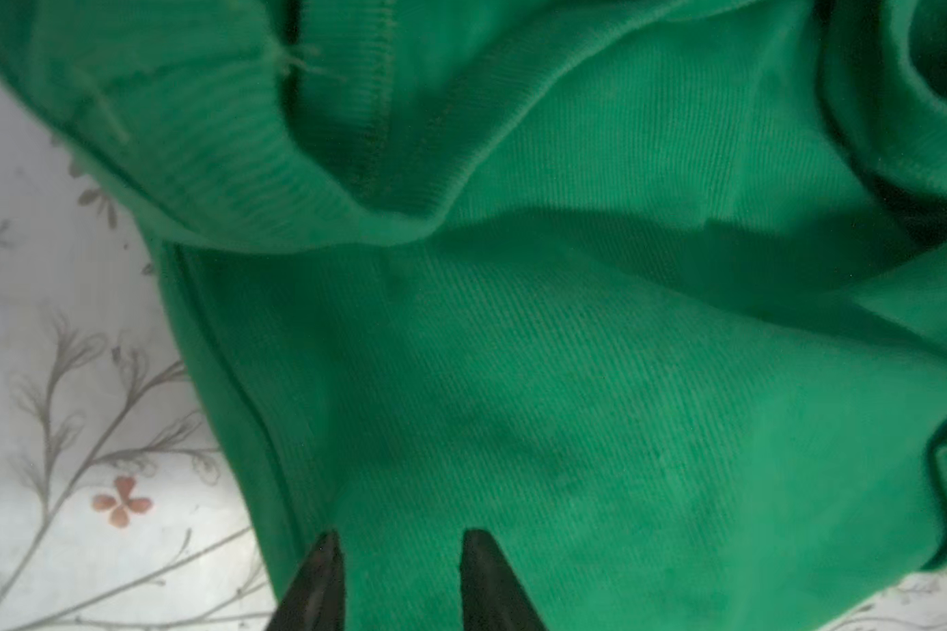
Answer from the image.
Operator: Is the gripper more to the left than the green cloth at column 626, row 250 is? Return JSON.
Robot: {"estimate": true}
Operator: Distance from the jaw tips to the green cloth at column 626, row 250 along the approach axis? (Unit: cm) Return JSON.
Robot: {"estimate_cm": 5.1}
